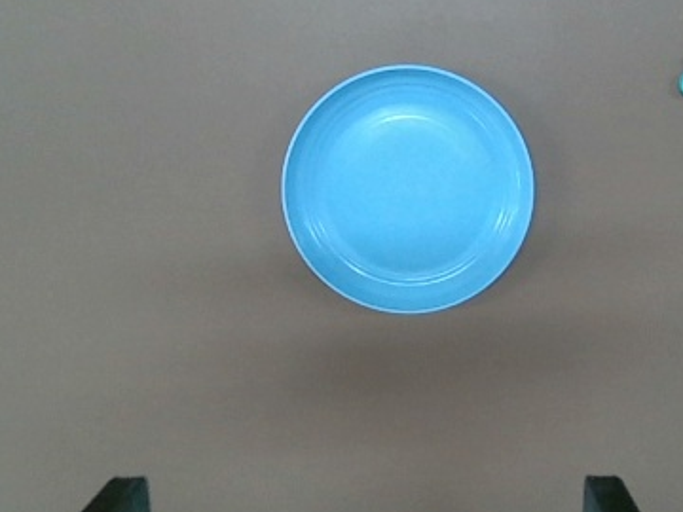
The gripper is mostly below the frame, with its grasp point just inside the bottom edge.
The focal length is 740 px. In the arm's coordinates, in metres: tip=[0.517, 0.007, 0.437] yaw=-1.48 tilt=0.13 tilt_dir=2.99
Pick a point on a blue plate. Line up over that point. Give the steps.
Blue plate: pixel (406, 167)
Going straight down, the gripper lands at: (419, 175)
Error right in the image ≈ -0.010 m
Error up in the image ≈ 0.006 m
Image right, in the arm's axes = (cos(yaw), sin(yaw)) = (cos(-1.48), sin(-1.48)) = (0.091, -0.996)
Image up, in the arm's axes = (-sin(yaw), cos(yaw)) = (0.996, 0.091)
Move = error right · image right + error up · image up = -0.010 · (0.091, -0.996) + 0.006 · (0.996, 0.091) = (0.005, 0.011) m
Target = tip + move = (0.517, 0.007) + (0.005, 0.011) = (0.522, 0.018) m
Length of the move = √(0.005² + 0.011²) = 0.012 m
Lined up before the move (within 0.02 m)? 0.012 < 0.02, so yes
